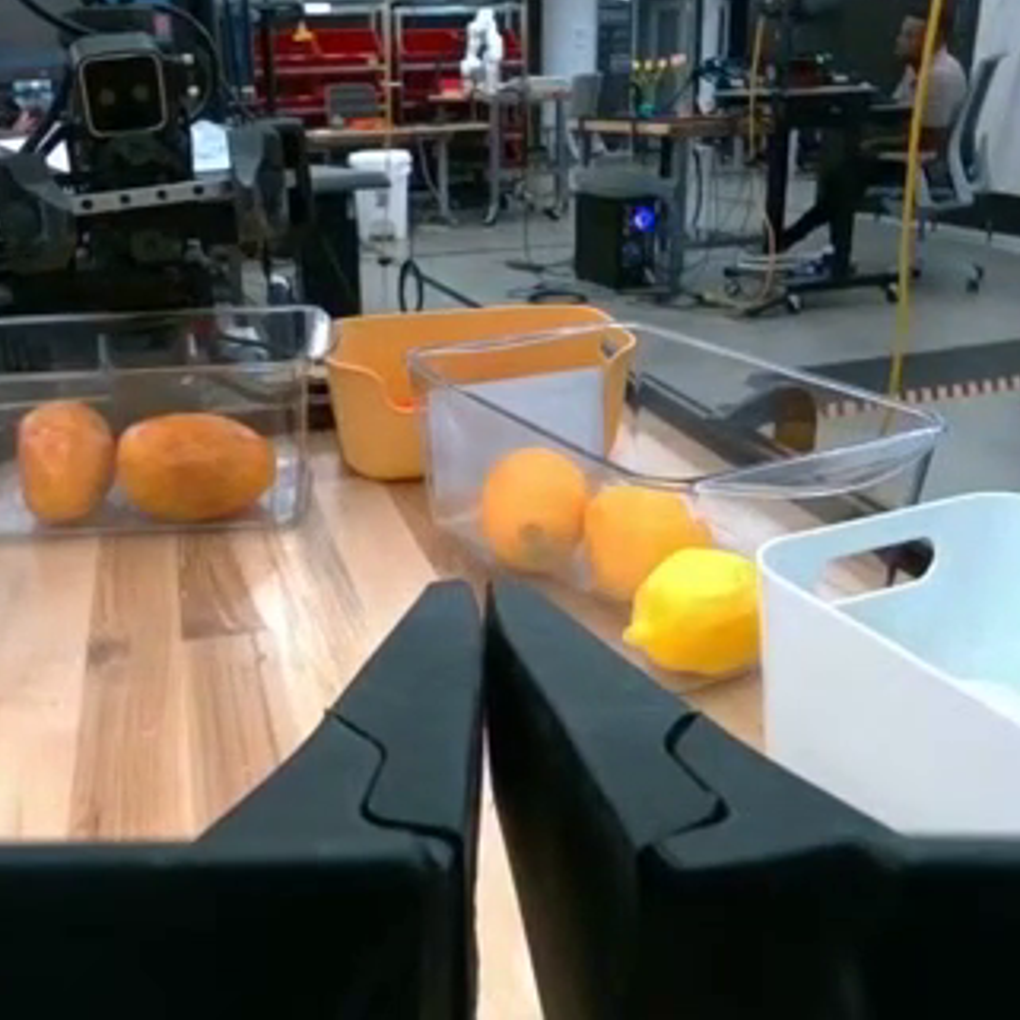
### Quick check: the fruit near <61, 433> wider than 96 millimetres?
No.

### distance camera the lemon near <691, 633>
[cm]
41.6 centimetres.

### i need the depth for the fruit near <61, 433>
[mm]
585 millimetres.

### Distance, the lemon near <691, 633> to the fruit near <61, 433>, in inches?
14.1 inches.

